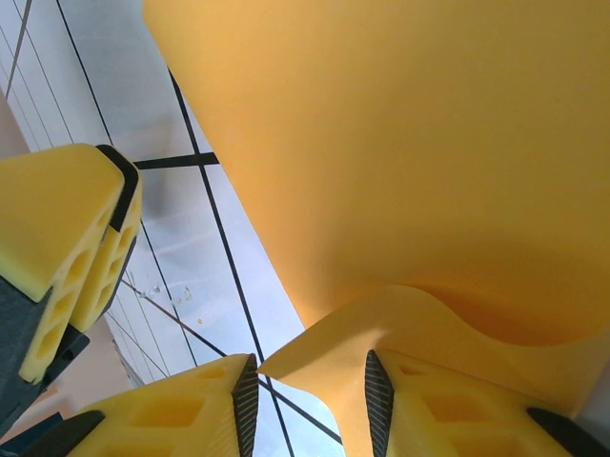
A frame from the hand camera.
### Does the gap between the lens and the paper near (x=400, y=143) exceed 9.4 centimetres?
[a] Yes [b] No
b

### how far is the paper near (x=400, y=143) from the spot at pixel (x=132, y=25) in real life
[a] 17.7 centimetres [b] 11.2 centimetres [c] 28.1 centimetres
b

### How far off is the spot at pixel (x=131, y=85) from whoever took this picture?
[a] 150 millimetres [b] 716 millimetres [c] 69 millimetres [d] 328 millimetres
a

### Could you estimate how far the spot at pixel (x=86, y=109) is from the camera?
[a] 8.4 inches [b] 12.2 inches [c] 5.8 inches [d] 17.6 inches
a

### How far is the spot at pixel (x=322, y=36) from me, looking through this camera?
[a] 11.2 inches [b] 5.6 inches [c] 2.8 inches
c

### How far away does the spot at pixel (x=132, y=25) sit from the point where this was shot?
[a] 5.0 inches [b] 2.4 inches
a

